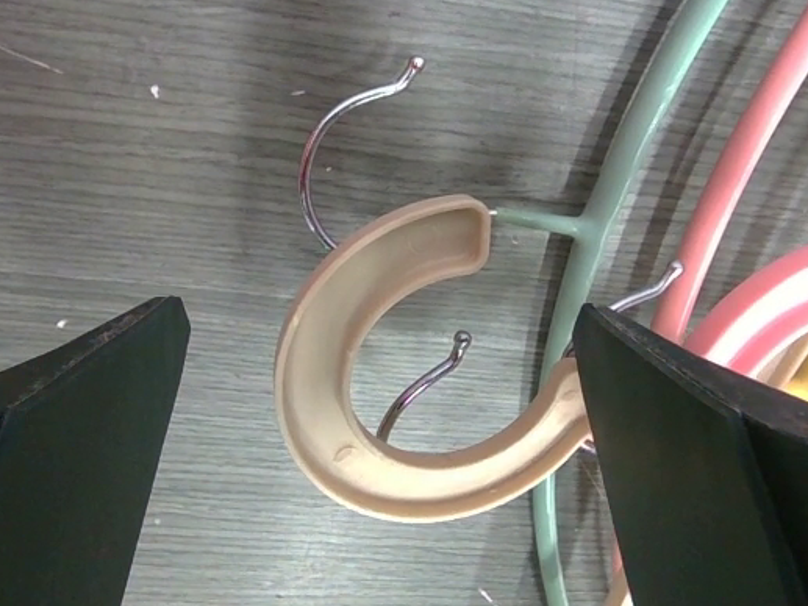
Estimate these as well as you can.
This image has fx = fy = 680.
<question>Quick one: fingertip distance to the beige hook at (327, 360)?</question>
<answer>0.016m</answer>
